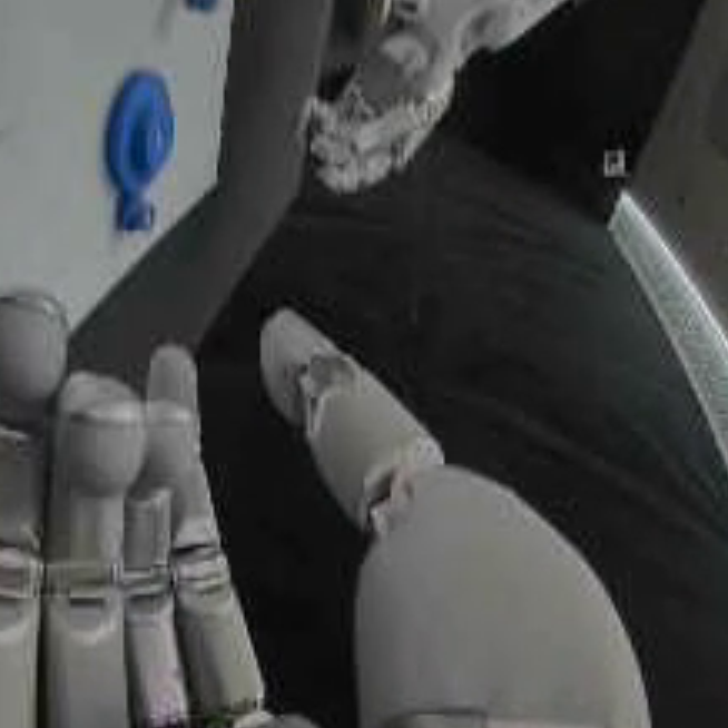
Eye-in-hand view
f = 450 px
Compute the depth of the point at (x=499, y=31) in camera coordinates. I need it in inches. 15.1
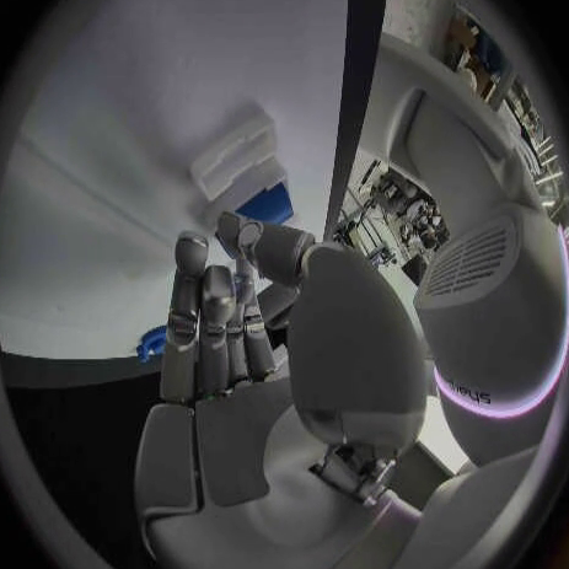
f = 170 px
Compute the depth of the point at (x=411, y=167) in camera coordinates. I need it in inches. 9.6
